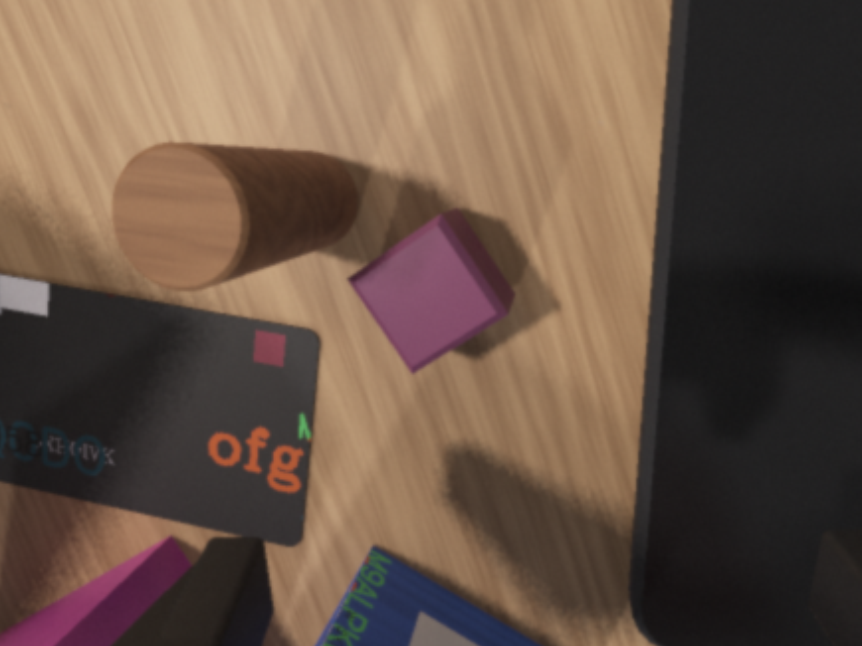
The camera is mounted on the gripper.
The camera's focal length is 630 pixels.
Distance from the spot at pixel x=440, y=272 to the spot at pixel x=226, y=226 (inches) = 1.5
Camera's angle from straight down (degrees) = 18
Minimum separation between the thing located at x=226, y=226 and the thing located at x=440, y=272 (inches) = 0.3
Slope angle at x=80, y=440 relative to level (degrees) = 0
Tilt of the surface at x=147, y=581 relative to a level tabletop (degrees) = 90
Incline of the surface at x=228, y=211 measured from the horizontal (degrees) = 1
